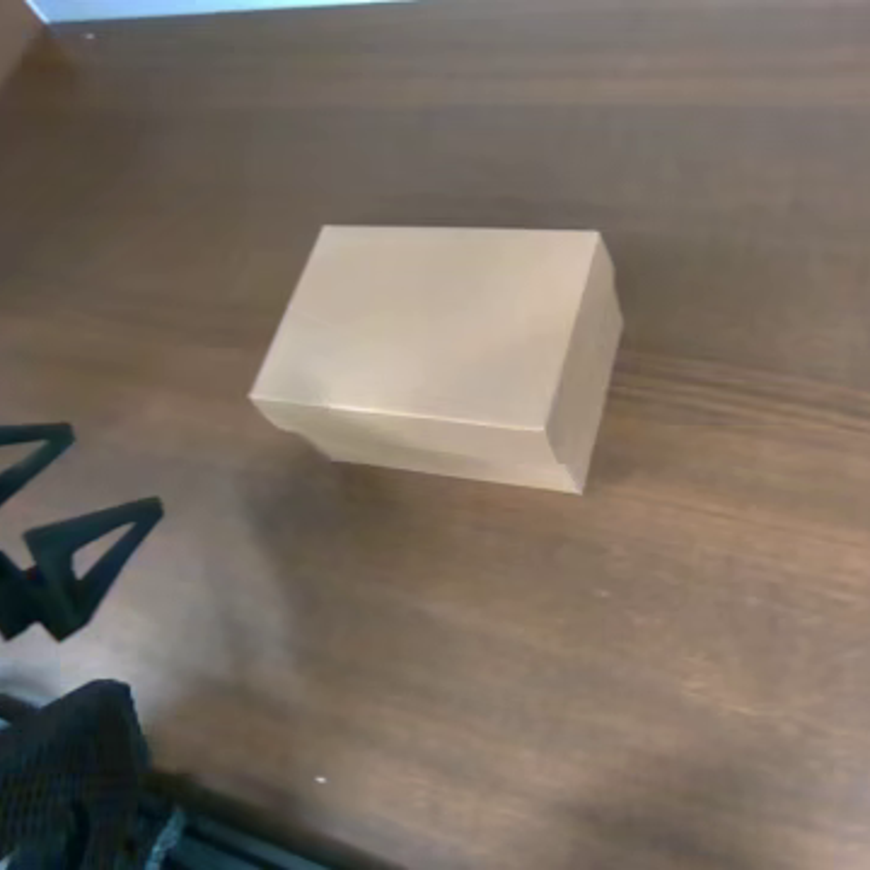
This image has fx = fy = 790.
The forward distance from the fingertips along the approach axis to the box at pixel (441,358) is 0.360 metres.
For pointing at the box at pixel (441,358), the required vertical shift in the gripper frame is down.
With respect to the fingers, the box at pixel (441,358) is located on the left.
